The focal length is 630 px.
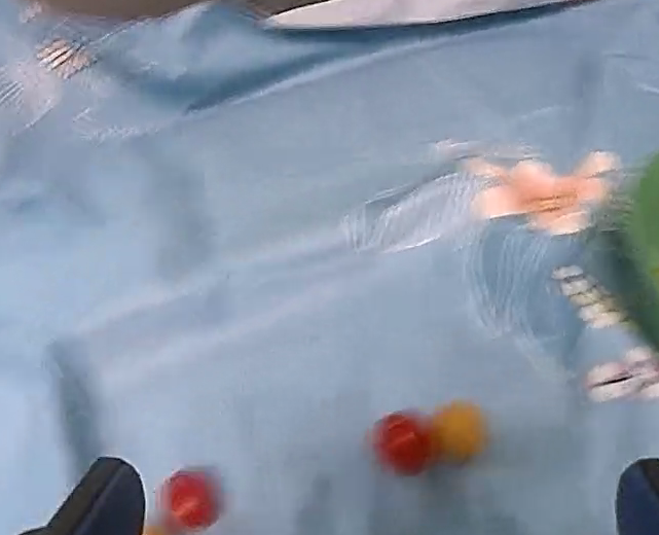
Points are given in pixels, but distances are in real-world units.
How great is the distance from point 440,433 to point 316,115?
336mm

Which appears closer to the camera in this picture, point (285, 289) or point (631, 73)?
point (285, 289)

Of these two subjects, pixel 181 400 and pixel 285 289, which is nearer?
pixel 181 400

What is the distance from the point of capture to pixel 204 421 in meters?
0.322

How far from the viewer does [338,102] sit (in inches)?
21.45

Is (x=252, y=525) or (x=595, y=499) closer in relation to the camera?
(x=595, y=499)

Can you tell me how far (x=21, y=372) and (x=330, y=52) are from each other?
42.2 centimetres

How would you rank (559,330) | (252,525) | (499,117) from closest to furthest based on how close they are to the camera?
(252,525), (559,330), (499,117)

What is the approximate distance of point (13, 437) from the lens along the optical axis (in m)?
0.306

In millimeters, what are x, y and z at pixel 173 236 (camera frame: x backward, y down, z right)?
(-392, -20, -99)

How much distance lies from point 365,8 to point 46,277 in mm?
387

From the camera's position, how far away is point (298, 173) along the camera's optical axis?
0.463m

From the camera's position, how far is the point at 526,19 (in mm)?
613

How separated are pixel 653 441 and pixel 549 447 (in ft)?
0.166

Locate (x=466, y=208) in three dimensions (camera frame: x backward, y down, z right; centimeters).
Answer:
(-37.7, -3.6, 8.3)

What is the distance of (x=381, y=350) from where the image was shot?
0.338 metres

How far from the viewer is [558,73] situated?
527 mm

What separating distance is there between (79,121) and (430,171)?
13.10 inches

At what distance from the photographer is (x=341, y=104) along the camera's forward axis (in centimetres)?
54.0

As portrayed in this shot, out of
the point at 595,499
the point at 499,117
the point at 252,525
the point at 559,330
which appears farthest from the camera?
the point at 499,117

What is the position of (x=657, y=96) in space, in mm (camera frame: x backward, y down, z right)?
(-492, -156, 288)

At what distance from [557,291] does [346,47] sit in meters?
0.383

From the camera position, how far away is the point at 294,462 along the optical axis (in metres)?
0.296
